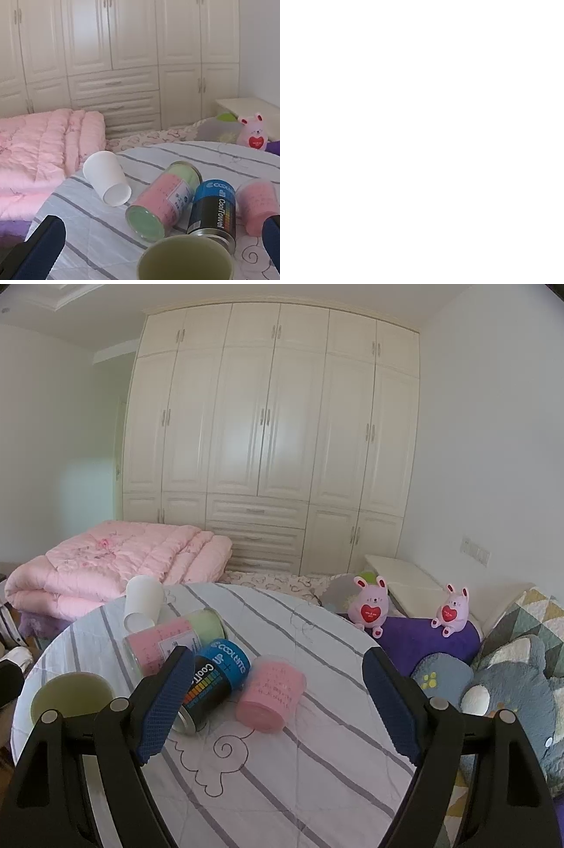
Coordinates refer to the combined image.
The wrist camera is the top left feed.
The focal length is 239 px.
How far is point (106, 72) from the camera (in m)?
1.911
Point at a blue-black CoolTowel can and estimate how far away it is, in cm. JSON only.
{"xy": [211, 213], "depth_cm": 28.4}
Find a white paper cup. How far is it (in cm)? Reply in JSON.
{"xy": [107, 179], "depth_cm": 38.3}
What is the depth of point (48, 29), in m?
1.643
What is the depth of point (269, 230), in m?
0.095
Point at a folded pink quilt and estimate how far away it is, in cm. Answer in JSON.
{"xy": [12, 173], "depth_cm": 79.1}
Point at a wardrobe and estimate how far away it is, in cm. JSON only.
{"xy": [110, 9], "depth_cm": 169.2}
